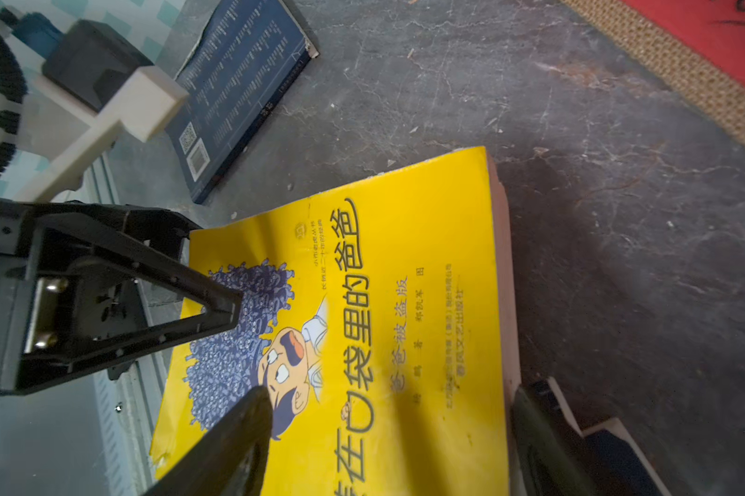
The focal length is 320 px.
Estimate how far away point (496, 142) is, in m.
0.172
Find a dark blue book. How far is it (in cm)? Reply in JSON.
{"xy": [255, 50], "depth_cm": 29.7}
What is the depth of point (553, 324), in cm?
14.3
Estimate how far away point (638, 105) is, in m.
0.141
